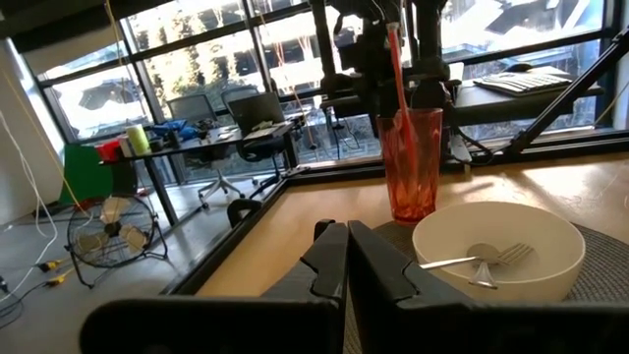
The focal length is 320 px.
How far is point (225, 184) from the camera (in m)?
3.553
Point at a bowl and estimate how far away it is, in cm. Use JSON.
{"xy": [501, 224], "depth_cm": 37.5}
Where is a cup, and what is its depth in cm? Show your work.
Location: (411, 175)
Edges: (385, 168), (438, 166)
Size in the image = sqrt((438 - 385)^2 + (168 - 166)^2) = 53 px
Actual size: about 7.7 cm
Distance from the camera = focal length * actual size / size in the image = 320 * 7.7 / 53 = 46.5 cm
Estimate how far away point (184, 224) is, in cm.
335.1
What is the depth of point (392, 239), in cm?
49.2
